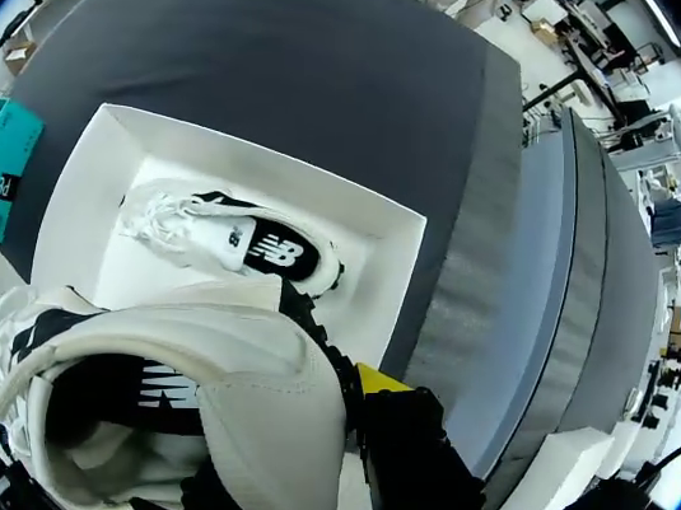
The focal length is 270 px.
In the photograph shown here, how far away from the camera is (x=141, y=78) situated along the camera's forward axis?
310 mm

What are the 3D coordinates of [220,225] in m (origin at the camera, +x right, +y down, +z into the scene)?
(-0.123, -0.031, 0.258)

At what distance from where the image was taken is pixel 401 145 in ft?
1.266

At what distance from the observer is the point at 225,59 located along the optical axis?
1.122 ft

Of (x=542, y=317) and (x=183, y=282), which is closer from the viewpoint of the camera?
(x=183, y=282)

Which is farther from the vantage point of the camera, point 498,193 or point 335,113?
point 498,193

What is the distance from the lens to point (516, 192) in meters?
0.432

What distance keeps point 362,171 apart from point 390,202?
16.7 cm

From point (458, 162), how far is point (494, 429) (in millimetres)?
605

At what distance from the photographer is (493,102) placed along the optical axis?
1.446 feet

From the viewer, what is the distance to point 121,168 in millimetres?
263

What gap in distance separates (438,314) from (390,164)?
9.25 inches

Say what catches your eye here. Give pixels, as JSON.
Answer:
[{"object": "shoebox", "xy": [82, 205]}]

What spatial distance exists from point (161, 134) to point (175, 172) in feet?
0.319

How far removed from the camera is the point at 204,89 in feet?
1.092

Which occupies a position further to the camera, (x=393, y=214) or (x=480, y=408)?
(x=480, y=408)

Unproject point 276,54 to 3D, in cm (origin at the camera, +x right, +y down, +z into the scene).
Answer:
(-10.7, -34.8, 36.0)

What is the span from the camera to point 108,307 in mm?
282
